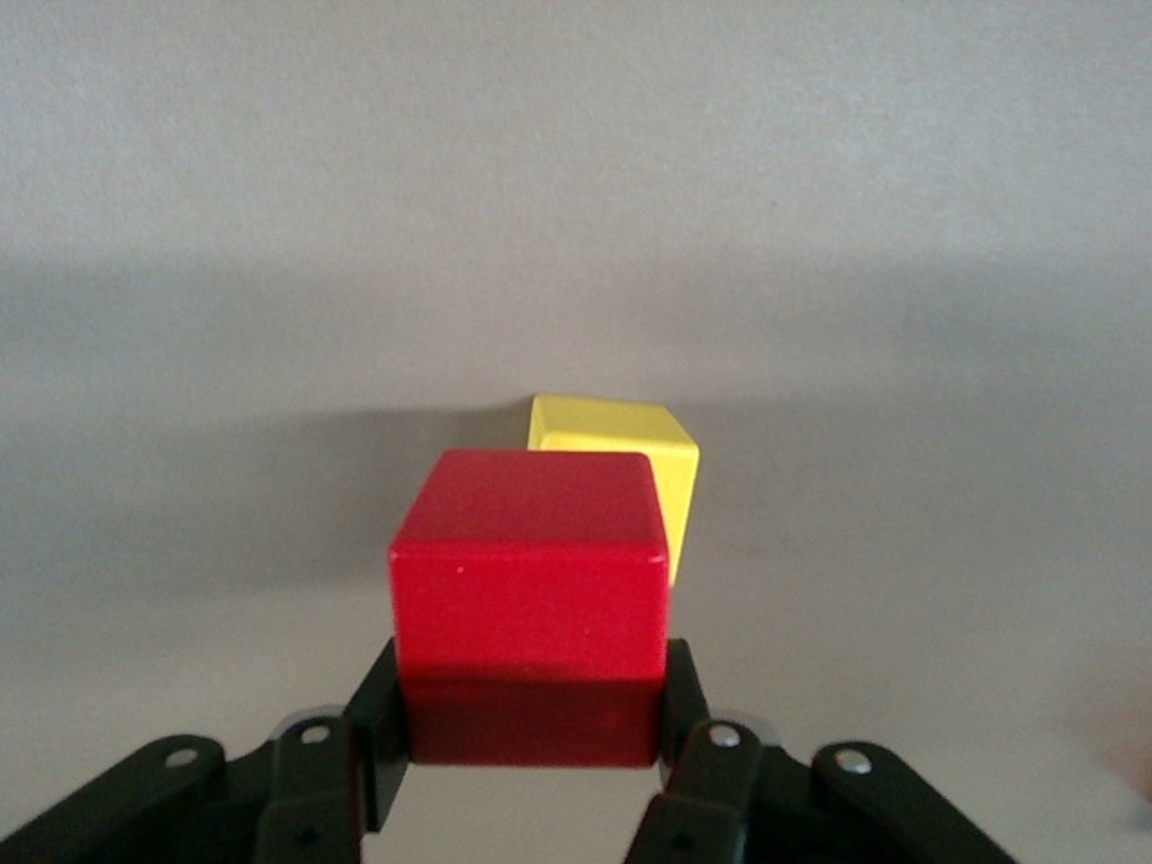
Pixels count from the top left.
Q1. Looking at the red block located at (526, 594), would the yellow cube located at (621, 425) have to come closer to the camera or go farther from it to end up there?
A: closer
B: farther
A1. A

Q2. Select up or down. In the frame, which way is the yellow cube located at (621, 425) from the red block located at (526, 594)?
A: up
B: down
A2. A

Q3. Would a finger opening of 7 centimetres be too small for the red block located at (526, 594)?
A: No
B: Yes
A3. A

